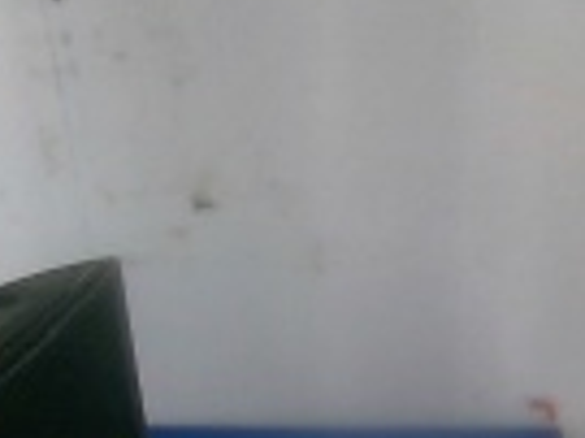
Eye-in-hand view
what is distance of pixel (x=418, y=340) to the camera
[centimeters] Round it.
About 32 centimeters
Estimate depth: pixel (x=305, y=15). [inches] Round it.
About 12 inches
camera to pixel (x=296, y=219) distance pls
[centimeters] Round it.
About 32 centimeters
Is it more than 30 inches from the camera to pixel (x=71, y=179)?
No
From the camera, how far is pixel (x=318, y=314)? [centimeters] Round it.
About 33 centimeters
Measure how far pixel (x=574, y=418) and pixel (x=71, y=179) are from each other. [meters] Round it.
About 0.19 meters
